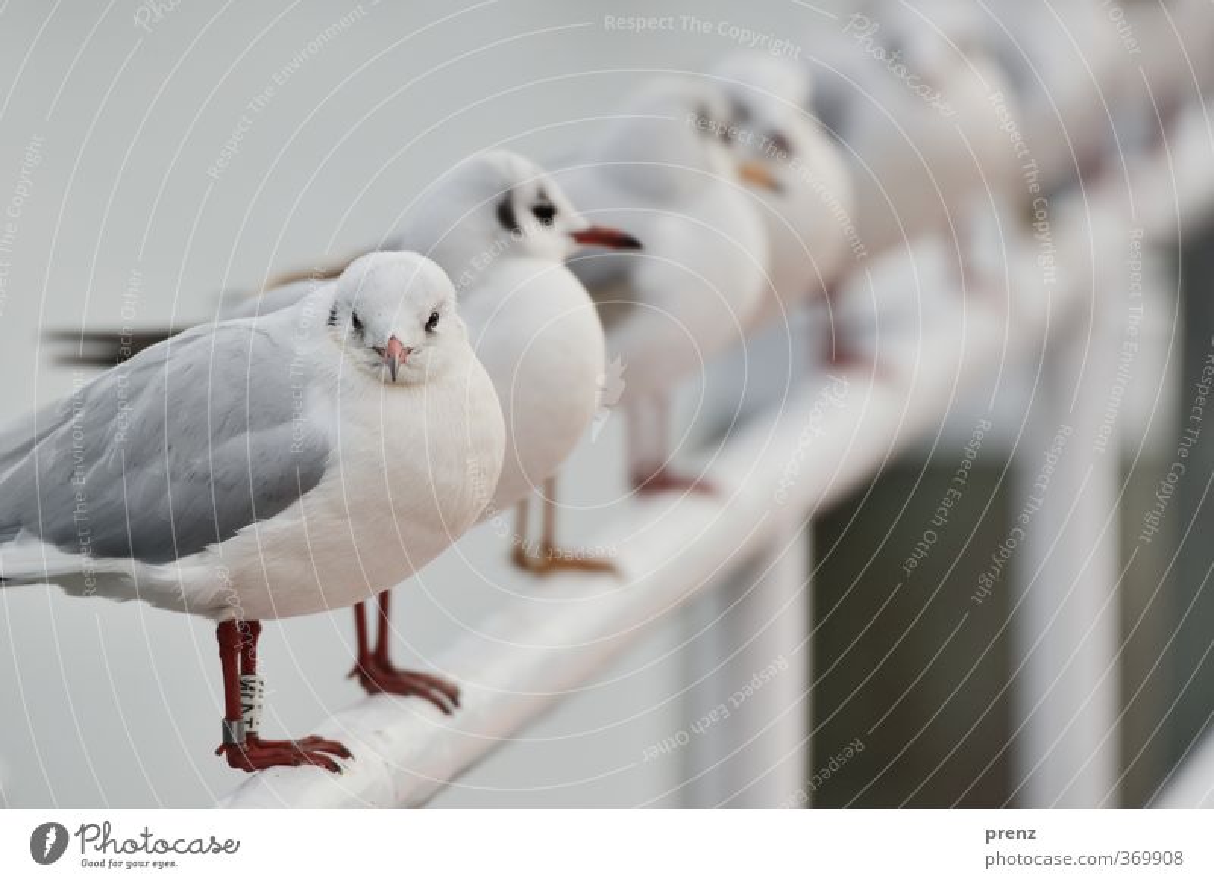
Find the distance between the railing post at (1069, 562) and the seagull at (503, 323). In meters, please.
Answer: 0.60 meters.
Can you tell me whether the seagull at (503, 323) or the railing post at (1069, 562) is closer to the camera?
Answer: The seagull.
